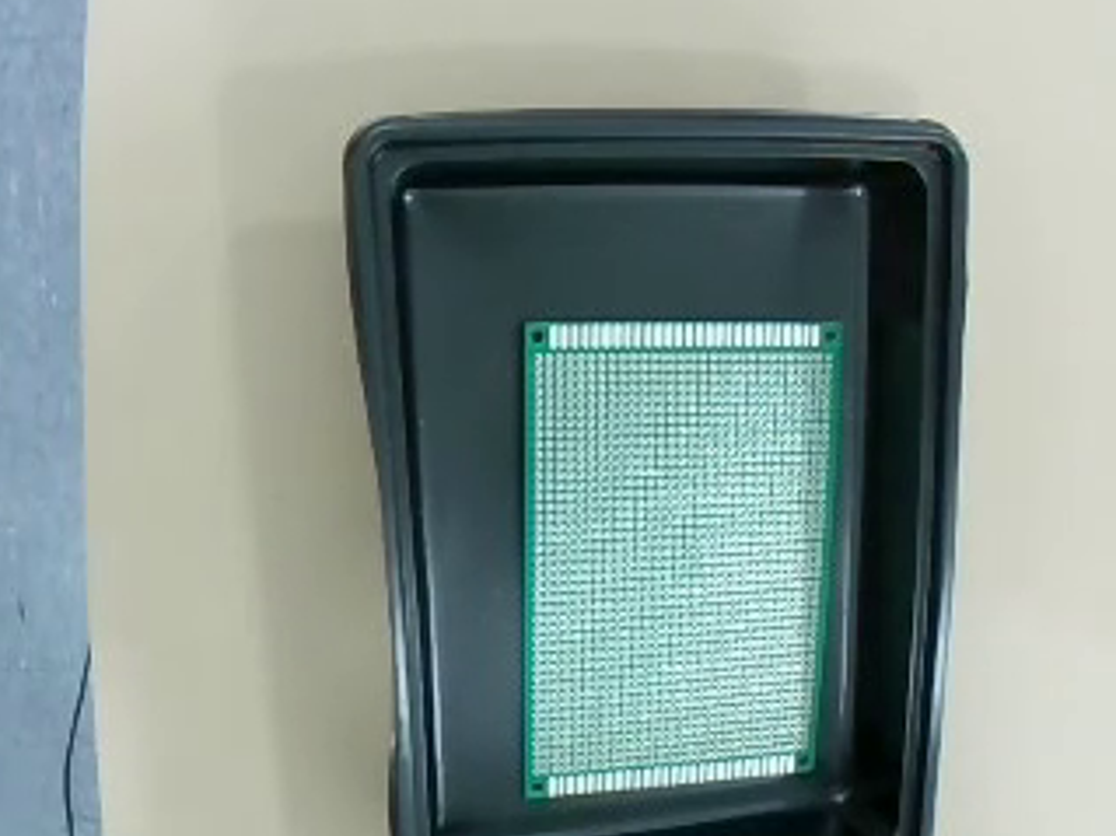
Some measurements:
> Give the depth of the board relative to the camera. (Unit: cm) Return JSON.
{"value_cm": 30.7}
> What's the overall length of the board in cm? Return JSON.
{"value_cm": 11.8}
